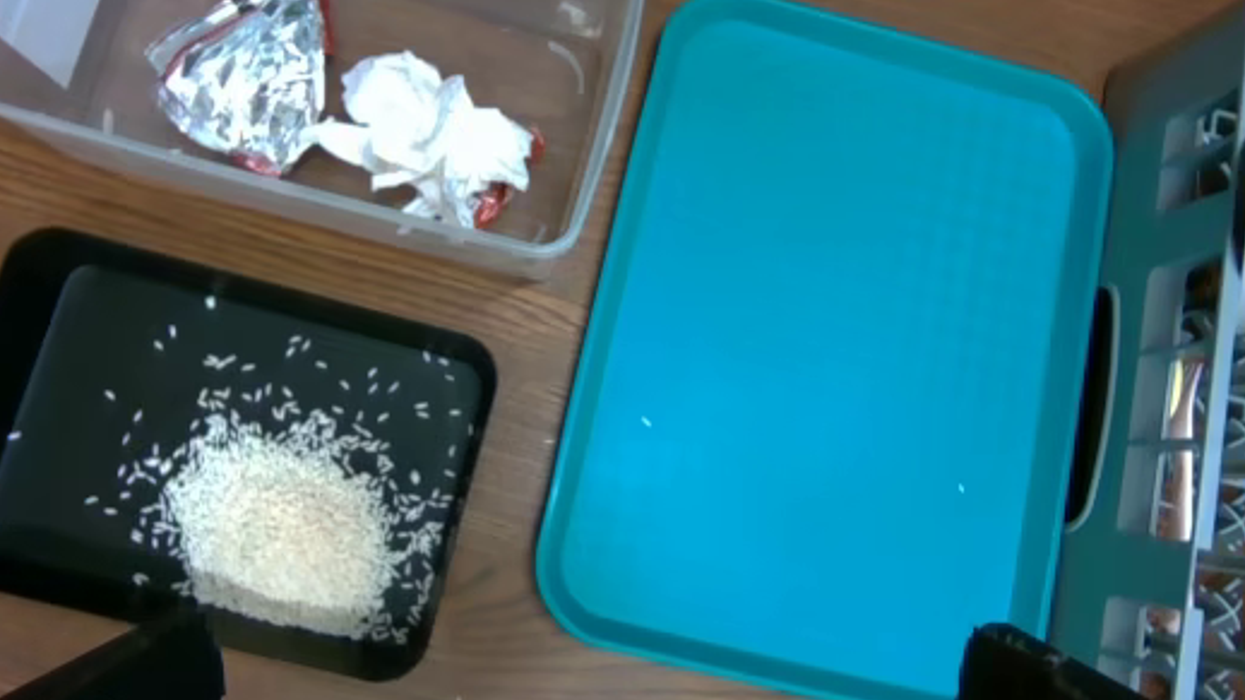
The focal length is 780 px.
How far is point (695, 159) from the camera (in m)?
0.49
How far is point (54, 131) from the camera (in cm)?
37.6
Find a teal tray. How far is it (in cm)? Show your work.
Location: (806, 506)
Edges: (769, 683), (917, 39)
Size in pixels = sqrt((917 - 769)^2 + (683 - 39)^2) = 661 px
Physical size ≈ 41.4 cm
Distance from the camera = focal length * physical size / size in pixels = 780 * 41.4 / 661 = 48.9 cm
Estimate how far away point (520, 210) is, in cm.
48.0
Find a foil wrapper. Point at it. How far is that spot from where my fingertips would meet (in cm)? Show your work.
Where the fingertips would meet: pixel (585, 651), depth ≈ 9.5 cm
Foil wrapper: pixel (239, 61), depth ≈ 43.8 cm
Ahead = object depth - fingertip depth = 43.8 - 9.5 = 34.3 cm
Right of the fingertips ≈ -19.9 cm
Down from the fingertips ≈ -21.1 cm
Distance = sqrt(ahead^2 + right^2 + down^2) = sqrt(34.3^2 + (-19.9)^2 + (-21.1)^2) = 44.9 cm
